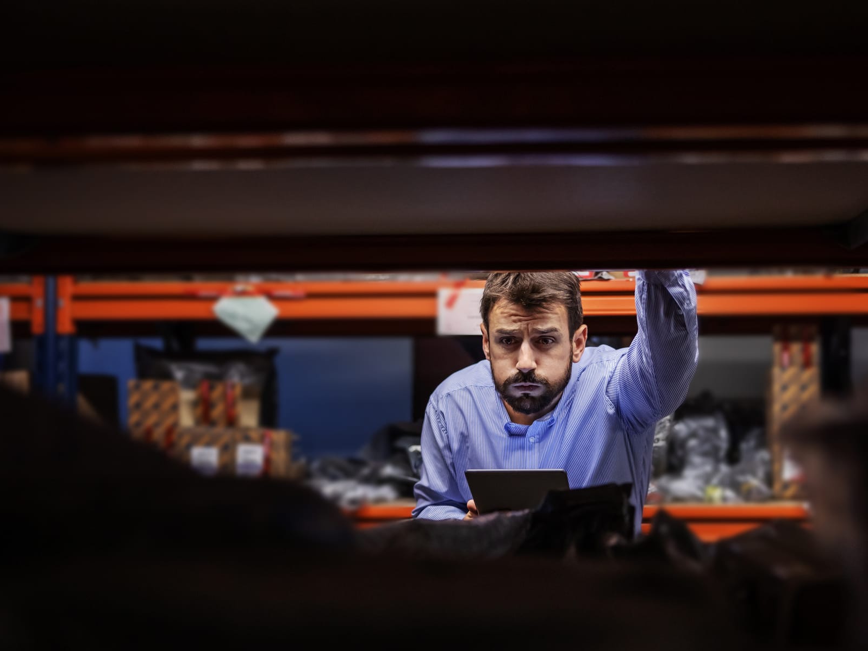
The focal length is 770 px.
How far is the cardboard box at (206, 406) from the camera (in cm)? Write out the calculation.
Edge pixels: (178, 406), (241, 406)
Physical size ≈ 24.8 cm
Apparent size = 241 - 178 = 63 px
Depth = focal length * physical size / apparent size = 770 * 24.8 / 63 = 303.1 cm
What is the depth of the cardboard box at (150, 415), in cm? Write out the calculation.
Edge pixels: (165, 380), (165, 451)
Physical size ≈ 27.9 cm
Apparent size = 451 - 380 = 71 px
Depth = focal length * physical size / apparent size = 770 * 27.9 / 71 = 302.6 cm
